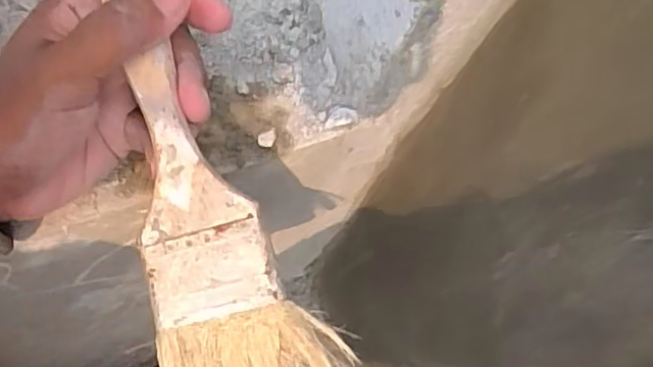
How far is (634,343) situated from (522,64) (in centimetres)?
11.8

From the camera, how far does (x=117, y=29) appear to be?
22.9 centimetres

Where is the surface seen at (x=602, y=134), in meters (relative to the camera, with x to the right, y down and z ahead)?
(0.099, -0.018, 0.269)

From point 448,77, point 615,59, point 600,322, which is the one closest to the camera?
point 615,59

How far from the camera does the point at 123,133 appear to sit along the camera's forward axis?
0.918 ft

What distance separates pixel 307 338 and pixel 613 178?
12.8 centimetres

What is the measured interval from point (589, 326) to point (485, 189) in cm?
7.9

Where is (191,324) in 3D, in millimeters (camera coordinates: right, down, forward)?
(-50, 51, 231)

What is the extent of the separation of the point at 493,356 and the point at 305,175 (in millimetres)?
138

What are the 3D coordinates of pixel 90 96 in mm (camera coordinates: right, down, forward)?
(-90, -33, 237)

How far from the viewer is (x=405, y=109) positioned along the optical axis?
345mm

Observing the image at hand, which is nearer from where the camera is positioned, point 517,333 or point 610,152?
point 610,152

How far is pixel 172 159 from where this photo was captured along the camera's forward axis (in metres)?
0.240

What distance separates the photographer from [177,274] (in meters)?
0.234

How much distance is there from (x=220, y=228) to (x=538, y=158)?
143mm

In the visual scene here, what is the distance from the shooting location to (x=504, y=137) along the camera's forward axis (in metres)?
0.319

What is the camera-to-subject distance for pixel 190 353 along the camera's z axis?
229 mm

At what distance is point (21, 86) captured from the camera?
9.13 inches

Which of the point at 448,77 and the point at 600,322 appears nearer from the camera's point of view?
the point at 600,322

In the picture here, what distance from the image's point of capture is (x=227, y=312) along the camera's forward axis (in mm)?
233

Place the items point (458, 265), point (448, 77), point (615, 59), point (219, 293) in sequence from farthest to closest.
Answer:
1. point (458, 265)
2. point (448, 77)
3. point (615, 59)
4. point (219, 293)

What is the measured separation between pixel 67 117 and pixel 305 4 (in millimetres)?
159

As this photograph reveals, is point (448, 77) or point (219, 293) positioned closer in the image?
point (219, 293)
